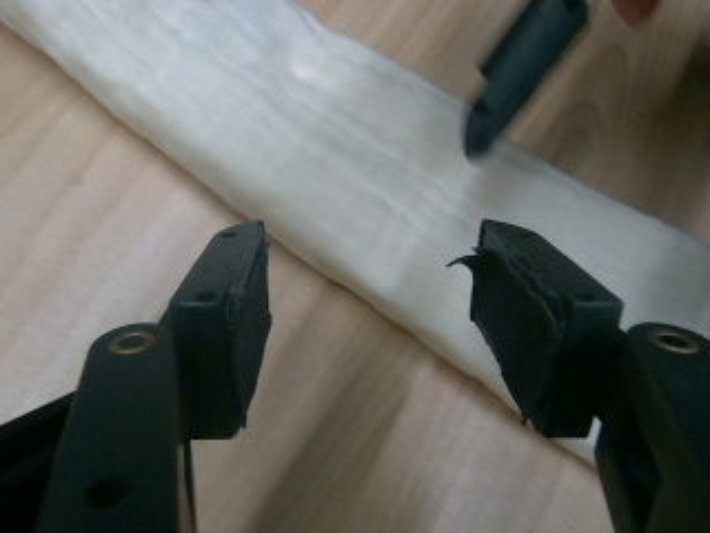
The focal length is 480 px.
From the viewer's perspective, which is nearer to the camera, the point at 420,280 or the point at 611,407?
the point at 611,407

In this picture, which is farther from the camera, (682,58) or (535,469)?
(682,58)

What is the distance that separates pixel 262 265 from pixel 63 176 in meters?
0.08

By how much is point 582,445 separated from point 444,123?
4.02 inches

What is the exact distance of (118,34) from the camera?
0.493 feet

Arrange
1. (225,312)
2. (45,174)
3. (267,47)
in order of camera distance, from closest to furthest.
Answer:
1. (225,312)
2. (45,174)
3. (267,47)

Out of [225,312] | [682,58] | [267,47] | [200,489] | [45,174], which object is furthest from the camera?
[682,58]

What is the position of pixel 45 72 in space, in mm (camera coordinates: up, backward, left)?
(61, -145, 96)

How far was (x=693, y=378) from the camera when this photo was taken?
0.07 metres

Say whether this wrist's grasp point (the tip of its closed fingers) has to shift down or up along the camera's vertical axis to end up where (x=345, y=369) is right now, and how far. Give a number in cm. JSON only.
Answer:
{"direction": "down", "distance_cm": 2.5}

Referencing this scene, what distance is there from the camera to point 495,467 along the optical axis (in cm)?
12.0

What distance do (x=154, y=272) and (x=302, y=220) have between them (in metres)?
0.04

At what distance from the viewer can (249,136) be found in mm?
146

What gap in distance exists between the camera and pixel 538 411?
79 millimetres

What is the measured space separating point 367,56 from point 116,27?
0.08 metres

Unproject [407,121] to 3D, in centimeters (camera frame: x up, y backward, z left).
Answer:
(4.7, -15.6, -1.7)

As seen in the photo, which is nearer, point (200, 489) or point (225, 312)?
point (225, 312)

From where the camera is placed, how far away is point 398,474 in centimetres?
11.6

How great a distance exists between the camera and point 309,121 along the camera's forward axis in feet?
0.50

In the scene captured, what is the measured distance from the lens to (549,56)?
124mm

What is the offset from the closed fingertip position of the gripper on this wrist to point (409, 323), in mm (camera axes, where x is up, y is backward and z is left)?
(-13, -19, -9)

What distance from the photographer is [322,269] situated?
0.13 m

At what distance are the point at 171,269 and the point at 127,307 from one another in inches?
0.58

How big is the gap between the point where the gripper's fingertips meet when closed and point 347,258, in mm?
24

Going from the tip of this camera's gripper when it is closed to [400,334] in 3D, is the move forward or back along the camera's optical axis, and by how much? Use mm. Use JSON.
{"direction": "forward", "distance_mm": 19}

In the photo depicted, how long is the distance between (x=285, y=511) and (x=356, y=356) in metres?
0.04

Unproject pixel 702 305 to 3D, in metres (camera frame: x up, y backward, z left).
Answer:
(-0.011, -0.137, -0.097)
